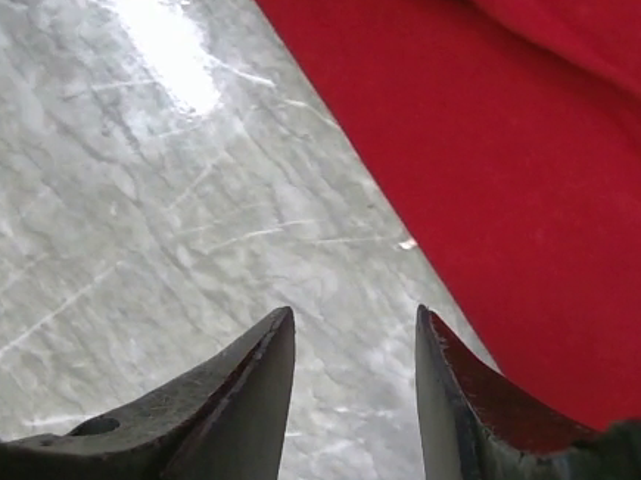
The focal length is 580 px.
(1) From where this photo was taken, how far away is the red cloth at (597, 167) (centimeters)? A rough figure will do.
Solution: About 21 cm.
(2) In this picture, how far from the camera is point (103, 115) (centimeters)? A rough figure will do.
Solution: Looks like 25 cm.
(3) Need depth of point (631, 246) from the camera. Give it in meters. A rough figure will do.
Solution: About 0.21 m from the camera.
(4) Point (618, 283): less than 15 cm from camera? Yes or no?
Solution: No
